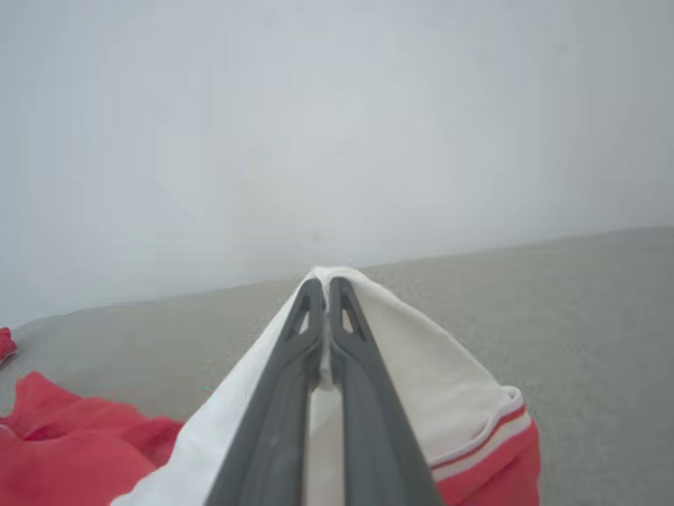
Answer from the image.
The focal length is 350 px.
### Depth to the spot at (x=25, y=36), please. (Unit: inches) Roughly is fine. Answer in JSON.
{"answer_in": 21}

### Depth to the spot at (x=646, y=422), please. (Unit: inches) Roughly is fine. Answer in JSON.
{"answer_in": 7}

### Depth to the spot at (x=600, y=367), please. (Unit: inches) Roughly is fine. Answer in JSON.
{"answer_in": 9}

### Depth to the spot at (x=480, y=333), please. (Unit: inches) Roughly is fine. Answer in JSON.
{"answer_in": 11}

